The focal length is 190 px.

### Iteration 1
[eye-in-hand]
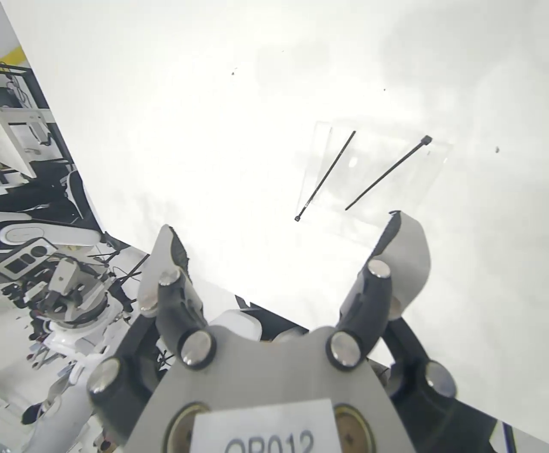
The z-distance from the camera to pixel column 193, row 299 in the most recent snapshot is 8 cm.

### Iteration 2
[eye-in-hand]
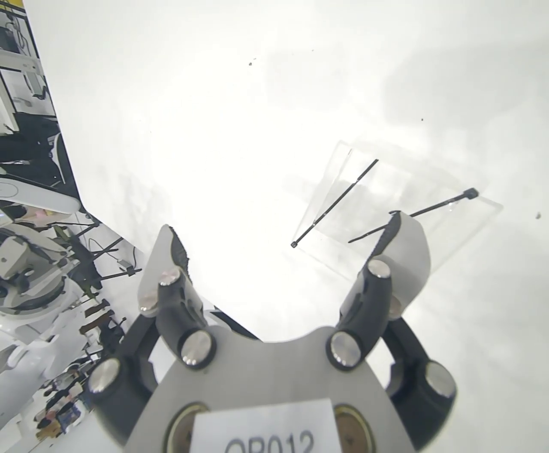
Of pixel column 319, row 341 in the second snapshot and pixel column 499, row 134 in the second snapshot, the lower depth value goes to pixel column 319, row 341 in the second snapshot.
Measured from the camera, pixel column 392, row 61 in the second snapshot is 13 cm away.
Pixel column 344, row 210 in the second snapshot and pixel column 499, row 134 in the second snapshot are 11 cm apart.
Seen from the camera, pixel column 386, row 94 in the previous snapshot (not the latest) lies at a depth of 16 cm.
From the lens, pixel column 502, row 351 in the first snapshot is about 19 cm away.
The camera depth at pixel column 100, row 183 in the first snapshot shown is 47 cm.
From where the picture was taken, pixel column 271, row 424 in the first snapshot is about 4 cm away.
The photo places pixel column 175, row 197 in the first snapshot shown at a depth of 36 cm.
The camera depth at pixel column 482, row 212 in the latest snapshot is 13 cm.
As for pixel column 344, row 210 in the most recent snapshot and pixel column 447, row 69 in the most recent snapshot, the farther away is pixel column 344, row 210 in the most recent snapshot.
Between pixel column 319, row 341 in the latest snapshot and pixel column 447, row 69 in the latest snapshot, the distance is 17 cm.
